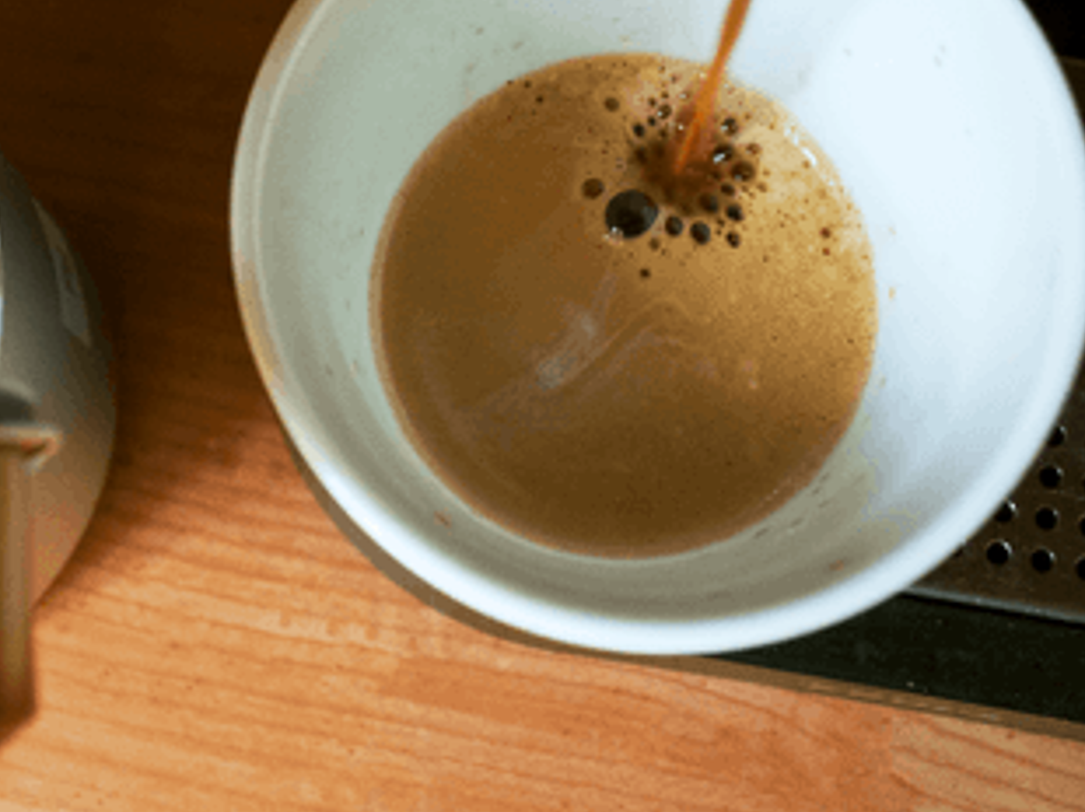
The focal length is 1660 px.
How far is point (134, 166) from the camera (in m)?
0.224
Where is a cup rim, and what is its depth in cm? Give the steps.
Pixel: (498, 589)
Opposite edges: (267, 50), (988, 512)
Size in the image = √((988 − 267)² + (512 − 50)²) = 856 px
Actual size ≈ 7.9 cm
Distance = focal length × actual size ÷ size in the image = 1660 × 7.9 ÷ 856 = 15.3 cm
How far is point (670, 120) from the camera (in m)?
0.222
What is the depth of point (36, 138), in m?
0.227
